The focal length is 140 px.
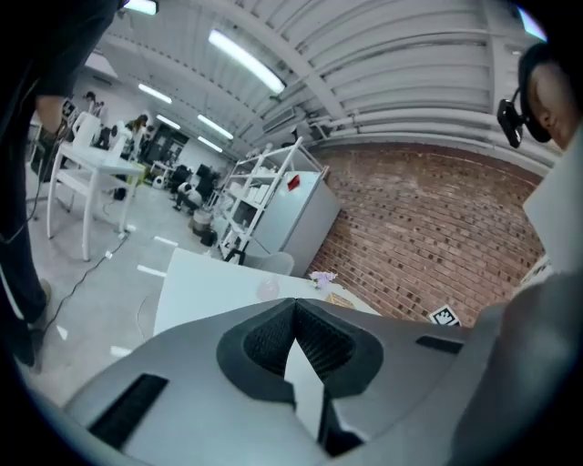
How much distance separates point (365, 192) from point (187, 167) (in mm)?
5600

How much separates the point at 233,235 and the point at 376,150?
2.360 m

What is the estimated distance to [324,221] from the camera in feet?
4.647

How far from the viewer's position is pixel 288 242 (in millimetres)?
1203

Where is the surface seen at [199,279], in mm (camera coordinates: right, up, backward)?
(-272, -142, -342)

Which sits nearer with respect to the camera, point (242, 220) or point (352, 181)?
point (352, 181)

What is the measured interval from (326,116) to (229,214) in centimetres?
232.4

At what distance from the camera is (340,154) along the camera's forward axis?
6.253 ft

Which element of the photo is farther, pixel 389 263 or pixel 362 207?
pixel 362 207

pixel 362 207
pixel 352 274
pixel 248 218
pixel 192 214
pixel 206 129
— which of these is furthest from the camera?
pixel 206 129

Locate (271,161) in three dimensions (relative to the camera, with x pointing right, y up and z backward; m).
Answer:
(-0.405, 1.234, -2.269)

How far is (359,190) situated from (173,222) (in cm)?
309.5

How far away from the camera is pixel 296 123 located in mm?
2067

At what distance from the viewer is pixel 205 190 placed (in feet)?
15.100

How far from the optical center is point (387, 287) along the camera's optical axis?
39.27 inches

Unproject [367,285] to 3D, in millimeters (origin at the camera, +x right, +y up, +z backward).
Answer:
(668, -494, -1118)

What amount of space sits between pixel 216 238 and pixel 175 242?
729mm

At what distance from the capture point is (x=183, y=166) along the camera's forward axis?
12.680ft

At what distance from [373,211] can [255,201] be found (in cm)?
143.8

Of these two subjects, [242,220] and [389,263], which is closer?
[389,263]

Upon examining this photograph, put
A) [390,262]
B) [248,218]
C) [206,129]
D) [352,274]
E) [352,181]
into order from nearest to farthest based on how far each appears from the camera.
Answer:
[390,262] → [352,274] → [352,181] → [248,218] → [206,129]

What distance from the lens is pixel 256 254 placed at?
4.412 ft

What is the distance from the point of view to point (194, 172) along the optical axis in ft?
13.701
